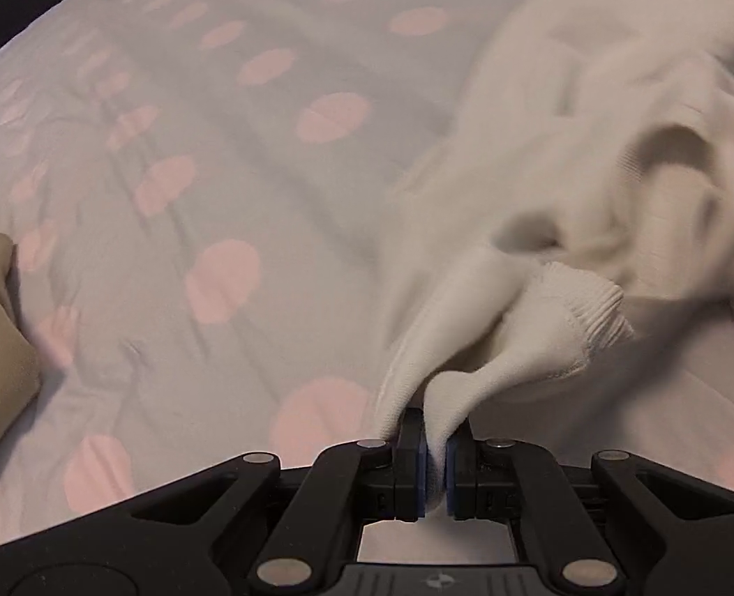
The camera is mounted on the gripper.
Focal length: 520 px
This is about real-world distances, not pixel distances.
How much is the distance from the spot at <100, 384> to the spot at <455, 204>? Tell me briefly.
Around 29cm.

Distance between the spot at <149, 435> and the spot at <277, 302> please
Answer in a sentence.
It's about 13cm.

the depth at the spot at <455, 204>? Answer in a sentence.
It's about 31cm away.

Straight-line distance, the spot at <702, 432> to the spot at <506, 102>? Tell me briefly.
roughly 27cm

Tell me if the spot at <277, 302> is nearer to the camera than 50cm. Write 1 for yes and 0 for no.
1

